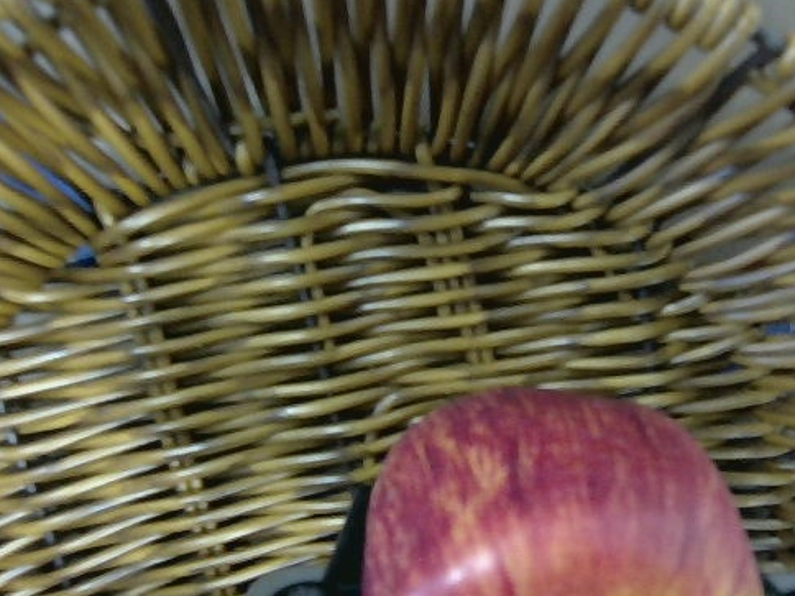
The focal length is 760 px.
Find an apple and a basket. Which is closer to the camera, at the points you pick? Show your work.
Apple: at (556, 534), depth ≈ 9.7 cm
Basket: at (286, 173), depth ≈ 14.6 cm
Depths: 9.7 < 14.6
Closer: apple
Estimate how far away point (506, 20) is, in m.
0.138
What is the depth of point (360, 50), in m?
0.131
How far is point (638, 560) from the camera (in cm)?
9.7
